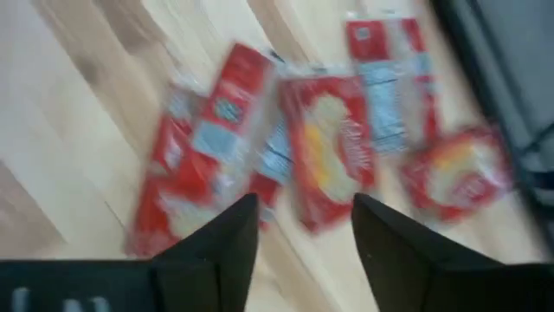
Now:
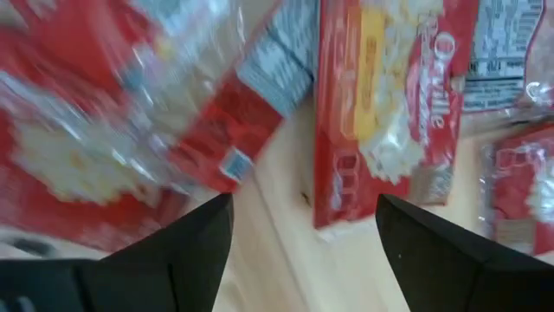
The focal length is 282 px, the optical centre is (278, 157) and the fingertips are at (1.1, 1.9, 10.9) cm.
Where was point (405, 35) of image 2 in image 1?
[332, 132]
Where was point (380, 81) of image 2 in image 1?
[325, 157]
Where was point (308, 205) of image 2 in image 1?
[305, 226]
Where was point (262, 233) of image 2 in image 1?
[283, 245]
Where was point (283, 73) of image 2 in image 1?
[278, 164]
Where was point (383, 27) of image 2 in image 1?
[319, 132]
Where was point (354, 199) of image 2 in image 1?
[326, 217]
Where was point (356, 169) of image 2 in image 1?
[323, 202]
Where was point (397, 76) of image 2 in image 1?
[334, 151]
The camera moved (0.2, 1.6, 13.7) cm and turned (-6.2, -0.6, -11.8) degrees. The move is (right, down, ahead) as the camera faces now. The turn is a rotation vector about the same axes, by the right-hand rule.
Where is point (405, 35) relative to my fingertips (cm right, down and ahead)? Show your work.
Same point in image 1: (332, 132)
Lens distortion: small
Corrected for the turn = (332, 132) rotated by (6.2, 0.6, 11.8) degrees = (343, 113)
Disparity in y = 113 - 35 = 78 px
Pixels from centre = 113 - 157 = -44 px
Depth = (focal length × move down - pixels from centre × move ahead) / disparity = (282 × 1.6 - (-44) × 13.7) / 78 = (451.2 - (-602.8)) / 78 = 1054 / 78 = 13.5 cm
Right of the camera = (x - centre x) × depth / focal length = (405 - 278) × 13.5 / 282 = 6.1 cm
Down from the camera = (y - centre y) × depth / focal length = (35 - 157) × 13.5 / 282 = -5.8 cm
From the fingertips = (right, down, depth) - fingertips = (6.1, -5.8, 13.5) - (1.1, 1.9, 10.9) = (5.0, -7.7, 2.6) cm
Between the fingers? no
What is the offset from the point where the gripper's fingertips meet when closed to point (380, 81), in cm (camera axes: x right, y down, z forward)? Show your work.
Same point in image 1: (325, 157)
Lens distortion: small
Corrected for the turn = (325, 157) rotated by (6.2, 0.6, 11.8) degrees = (330, 137)
Disparity in y = 137 - 81 = 56 px
Pixels from centre = 137 - 157 = -20 px
Depth = (focal length × move down - pixels from centre × move ahead) / disparity = (282 × 1.6 - (-20) × 13.7) / 56 = (451.2 - (-274)) / 56 = 725.2 / 56 = 13.0 cm
Right of the camera = (x - centre x) × depth / focal length = (380 - 278) × 13.0 / 282 = 4.7 cm
Down from the camera = (y - centre y) × depth / focal length = (81 - 157) × 13.0 / 282 = -3.5 cm
From the fingertips = (right, down, depth) - fingertips = (4.7, -3.5, 13.0) - (1.1, 1.9, 10.9) = (3.6, -5.4, 2.1) cm
Between the fingers? no
